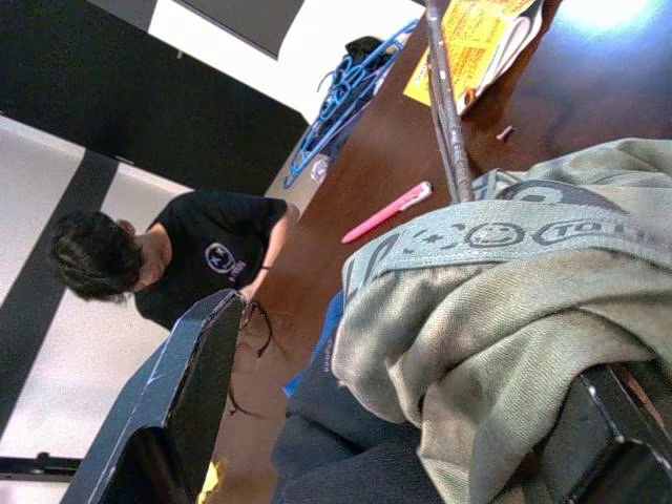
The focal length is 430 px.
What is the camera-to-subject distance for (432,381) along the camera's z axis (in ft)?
0.320

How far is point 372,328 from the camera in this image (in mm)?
120

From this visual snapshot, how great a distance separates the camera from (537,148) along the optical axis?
26.8 cm

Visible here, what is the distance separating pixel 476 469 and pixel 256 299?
58.8cm

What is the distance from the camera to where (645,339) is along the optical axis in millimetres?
76

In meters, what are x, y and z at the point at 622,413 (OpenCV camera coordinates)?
(0.045, 0.025, 0.067)

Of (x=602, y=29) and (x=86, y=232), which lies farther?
(x=86, y=232)

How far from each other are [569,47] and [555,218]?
231 millimetres

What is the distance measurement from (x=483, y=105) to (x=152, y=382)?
32.0cm

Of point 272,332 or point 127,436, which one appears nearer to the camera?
point 127,436

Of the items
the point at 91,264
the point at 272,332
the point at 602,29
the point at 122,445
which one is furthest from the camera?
the point at 91,264

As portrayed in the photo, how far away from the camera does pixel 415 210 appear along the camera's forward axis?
0.363m

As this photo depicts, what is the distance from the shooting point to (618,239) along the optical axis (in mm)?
83

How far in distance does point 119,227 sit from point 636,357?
1.025 metres

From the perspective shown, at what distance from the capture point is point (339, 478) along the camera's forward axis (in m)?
0.167

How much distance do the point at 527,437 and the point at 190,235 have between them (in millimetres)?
1036

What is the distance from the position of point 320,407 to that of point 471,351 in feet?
0.445

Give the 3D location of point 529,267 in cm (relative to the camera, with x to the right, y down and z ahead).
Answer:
(3.8, 0.3, 8.3)

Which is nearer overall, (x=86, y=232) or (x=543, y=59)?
(x=543, y=59)

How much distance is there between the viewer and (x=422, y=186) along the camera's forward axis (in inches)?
14.12

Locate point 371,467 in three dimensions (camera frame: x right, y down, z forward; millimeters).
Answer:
(14, 80, 160)

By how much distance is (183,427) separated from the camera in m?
0.072

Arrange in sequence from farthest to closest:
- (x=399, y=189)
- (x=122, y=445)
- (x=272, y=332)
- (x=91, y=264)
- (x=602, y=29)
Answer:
1. (x=91, y=264)
2. (x=272, y=332)
3. (x=399, y=189)
4. (x=602, y=29)
5. (x=122, y=445)
